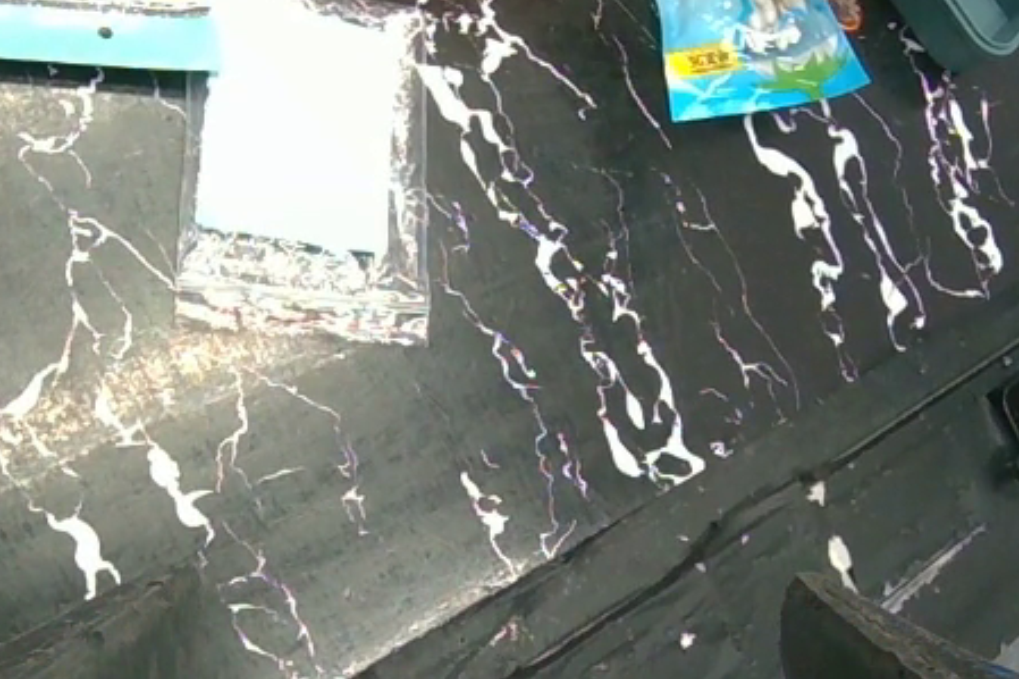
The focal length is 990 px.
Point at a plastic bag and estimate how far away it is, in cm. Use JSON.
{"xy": [302, 237], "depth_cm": 34.8}
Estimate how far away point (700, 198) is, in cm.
43.1
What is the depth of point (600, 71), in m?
0.418
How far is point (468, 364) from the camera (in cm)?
37.1
